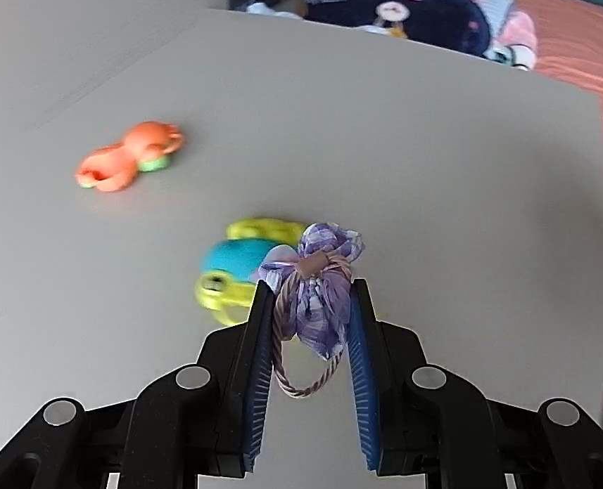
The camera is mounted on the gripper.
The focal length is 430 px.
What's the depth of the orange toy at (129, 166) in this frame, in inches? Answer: Approx. 10.9 inches
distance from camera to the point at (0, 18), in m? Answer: Approx. 0.275 meters
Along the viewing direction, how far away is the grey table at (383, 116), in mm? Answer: Approx. 329 millimeters
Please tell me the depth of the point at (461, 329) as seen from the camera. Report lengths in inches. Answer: Approx. 8.3 inches
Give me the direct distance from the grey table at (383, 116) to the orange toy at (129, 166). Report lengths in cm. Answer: Approx. 19.5 centimeters
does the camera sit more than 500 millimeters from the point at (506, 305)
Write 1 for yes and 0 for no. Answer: 0
